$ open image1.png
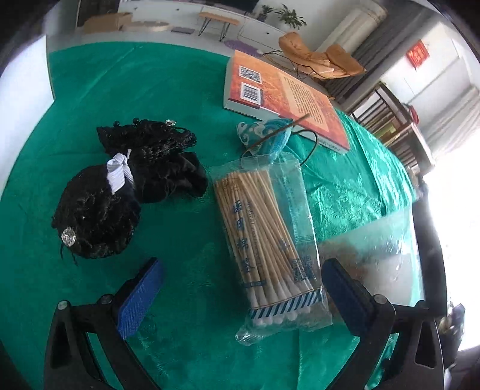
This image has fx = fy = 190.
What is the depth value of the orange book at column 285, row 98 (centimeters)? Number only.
21.7
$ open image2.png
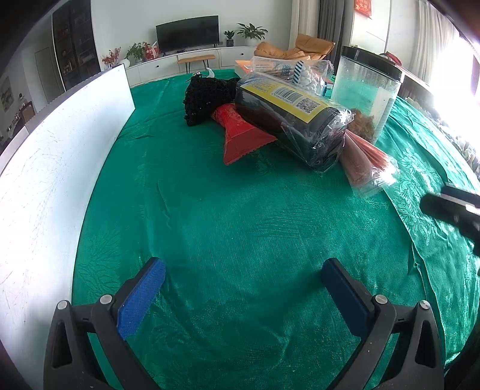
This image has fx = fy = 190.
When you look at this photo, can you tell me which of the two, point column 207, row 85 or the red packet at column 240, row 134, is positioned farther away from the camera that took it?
point column 207, row 85
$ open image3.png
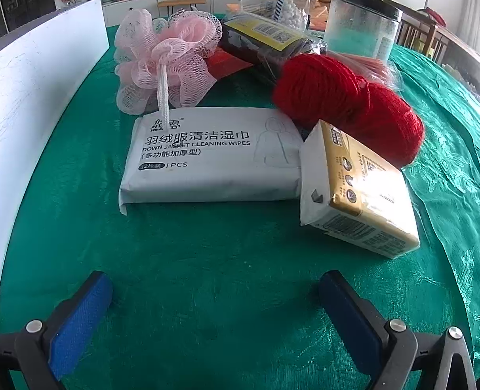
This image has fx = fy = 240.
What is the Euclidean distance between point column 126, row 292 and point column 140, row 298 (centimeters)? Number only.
0.8
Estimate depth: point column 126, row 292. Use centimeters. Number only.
10.0
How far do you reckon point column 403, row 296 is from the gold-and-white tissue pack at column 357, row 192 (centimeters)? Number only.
6.9
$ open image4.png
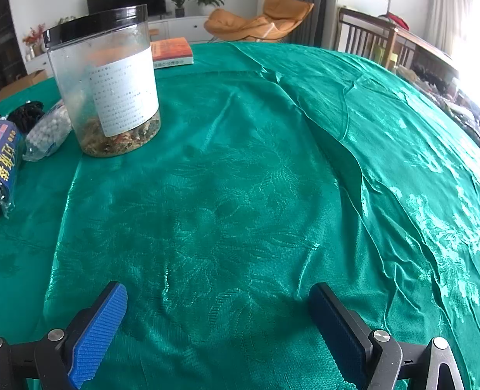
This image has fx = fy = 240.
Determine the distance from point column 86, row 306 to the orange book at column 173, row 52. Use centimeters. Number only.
37.8
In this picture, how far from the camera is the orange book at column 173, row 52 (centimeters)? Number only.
33.2
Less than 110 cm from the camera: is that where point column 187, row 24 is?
No.
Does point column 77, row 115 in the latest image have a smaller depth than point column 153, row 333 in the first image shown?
No.
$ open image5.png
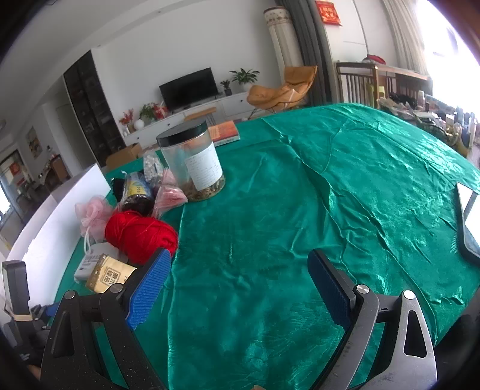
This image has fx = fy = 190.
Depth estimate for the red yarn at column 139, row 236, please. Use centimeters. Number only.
18.3
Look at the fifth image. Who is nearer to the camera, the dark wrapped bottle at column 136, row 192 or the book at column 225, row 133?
dark wrapped bottle
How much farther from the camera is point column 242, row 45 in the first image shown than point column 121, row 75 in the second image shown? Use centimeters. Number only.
144.4
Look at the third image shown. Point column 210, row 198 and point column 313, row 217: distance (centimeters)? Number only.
5.4
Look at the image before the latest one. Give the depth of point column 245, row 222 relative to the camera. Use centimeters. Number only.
14.1
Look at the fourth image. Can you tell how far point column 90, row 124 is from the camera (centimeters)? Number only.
15.5
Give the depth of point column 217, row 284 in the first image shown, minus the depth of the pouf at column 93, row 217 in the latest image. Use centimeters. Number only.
-12.5
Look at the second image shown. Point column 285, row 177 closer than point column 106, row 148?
Yes.
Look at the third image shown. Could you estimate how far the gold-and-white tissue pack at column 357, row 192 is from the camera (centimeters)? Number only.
9.7
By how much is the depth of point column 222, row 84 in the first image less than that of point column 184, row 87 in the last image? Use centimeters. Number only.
228.5
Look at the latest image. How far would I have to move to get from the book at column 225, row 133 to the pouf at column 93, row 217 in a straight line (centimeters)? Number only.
38.6
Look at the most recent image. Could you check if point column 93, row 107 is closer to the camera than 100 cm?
No.
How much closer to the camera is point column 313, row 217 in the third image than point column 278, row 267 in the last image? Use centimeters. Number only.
7.5
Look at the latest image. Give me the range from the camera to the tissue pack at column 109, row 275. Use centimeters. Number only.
15.2
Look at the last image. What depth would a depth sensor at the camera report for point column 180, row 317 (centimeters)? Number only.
14.9
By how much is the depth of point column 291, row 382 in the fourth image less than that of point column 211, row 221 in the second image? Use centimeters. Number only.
4.9
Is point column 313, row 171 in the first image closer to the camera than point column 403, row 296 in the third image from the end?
No.
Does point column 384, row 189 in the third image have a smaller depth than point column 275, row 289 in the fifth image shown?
Yes.
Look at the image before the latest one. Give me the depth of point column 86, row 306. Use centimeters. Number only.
9.6
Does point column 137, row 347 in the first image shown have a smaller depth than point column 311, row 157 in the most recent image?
Yes.
